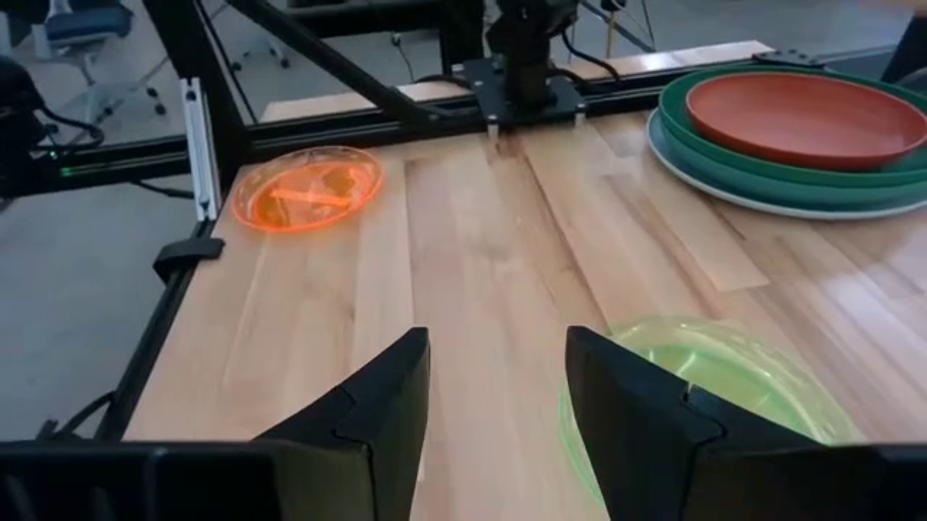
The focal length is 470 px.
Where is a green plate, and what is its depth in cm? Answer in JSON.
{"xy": [905, 172], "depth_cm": 36.2}
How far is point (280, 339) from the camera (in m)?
0.35
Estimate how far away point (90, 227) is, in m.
1.91
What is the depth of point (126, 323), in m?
1.49
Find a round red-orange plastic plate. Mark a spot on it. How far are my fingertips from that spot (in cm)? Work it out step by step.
Where the fingertips would meet: pixel (506, 344), depth: about 10.9 cm
Round red-orange plastic plate: pixel (307, 188), depth: about 49.5 cm
Forward = object depth - fingertip depth = 49.5 - 10.9 = 38.6 cm
Right of the fingertips: about -17.2 cm
Down from the fingertips: about -9.8 cm
Straight-line distance = sqrt(forward^2 + right^2 + down^2) = sqrt(38.6^2 + (-17.2)^2 + (-9.8)^2) = 43.4 cm
